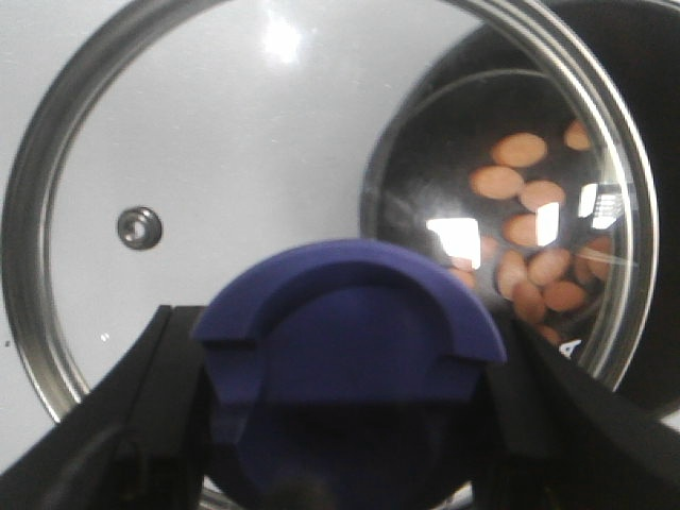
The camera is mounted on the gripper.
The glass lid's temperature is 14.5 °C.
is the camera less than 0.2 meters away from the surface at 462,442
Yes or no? Yes.
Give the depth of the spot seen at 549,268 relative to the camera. 0.281 meters.
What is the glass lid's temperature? The glass lid's temperature is 14.5 °C.
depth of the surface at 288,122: 0.265 meters.
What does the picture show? A clear glass lid with a metal rim lies partly over a dark round pan holding small oval orange-brown pieces, with a blurry dark blue object in front.
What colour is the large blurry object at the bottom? The blurry object at the bottom is dark blue.
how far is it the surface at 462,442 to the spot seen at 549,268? 0.204 meters.
